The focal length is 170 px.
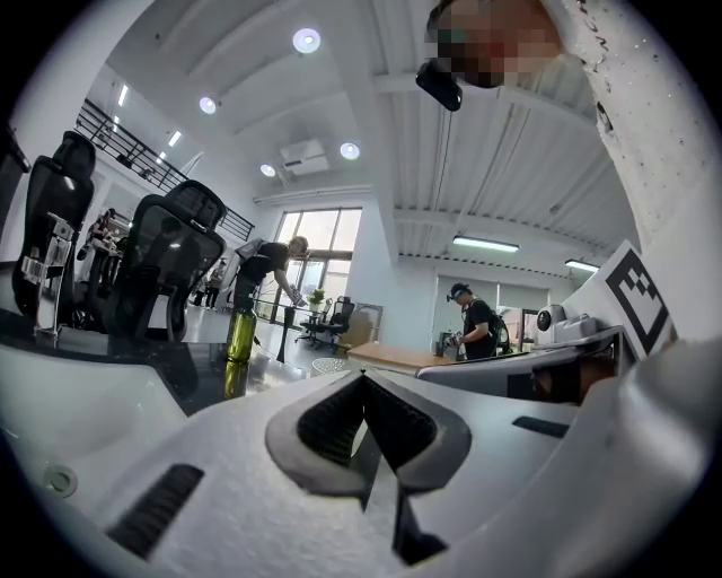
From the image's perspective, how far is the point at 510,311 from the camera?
13.033 feet

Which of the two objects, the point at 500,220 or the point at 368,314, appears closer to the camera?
the point at 500,220

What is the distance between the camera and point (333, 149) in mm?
3988

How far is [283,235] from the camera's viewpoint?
588.6 centimetres

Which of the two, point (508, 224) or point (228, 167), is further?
point (228, 167)

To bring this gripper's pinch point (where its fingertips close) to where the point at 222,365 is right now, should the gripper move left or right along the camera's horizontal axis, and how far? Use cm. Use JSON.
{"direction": "left", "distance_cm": 31.6}

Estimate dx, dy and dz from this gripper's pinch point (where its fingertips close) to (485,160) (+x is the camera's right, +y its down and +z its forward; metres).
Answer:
(1.576, -1.685, 1.493)

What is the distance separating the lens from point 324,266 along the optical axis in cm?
535.2

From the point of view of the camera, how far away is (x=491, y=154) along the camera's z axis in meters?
1.485

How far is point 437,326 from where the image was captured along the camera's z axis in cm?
420.6

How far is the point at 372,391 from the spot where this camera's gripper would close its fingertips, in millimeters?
18

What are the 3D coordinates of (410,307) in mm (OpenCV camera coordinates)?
(1271, 540, 4434)

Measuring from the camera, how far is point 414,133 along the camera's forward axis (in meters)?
1.591

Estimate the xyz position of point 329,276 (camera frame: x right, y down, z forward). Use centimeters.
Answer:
(-101.1, -35.7, 523.4)

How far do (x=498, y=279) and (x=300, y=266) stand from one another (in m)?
6.148

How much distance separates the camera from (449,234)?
3.342 m

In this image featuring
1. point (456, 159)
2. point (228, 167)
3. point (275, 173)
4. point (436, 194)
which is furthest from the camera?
point (275, 173)

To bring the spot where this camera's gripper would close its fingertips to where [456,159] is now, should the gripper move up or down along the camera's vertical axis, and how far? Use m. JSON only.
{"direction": "up", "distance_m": 1.730}

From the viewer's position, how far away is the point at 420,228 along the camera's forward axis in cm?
340.5

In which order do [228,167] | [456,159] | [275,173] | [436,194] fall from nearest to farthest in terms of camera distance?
1. [456,159]
2. [436,194]
3. [228,167]
4. [275,173]

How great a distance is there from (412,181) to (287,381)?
113.15 inches

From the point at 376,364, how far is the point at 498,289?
469.2 centimetres

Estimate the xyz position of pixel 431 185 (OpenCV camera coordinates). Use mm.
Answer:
(1070, -1581, 2310)

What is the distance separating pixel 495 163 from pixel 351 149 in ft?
11.927

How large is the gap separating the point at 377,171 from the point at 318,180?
4149 millimetres

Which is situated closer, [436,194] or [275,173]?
[436,194]

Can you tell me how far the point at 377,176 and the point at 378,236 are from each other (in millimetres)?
2939
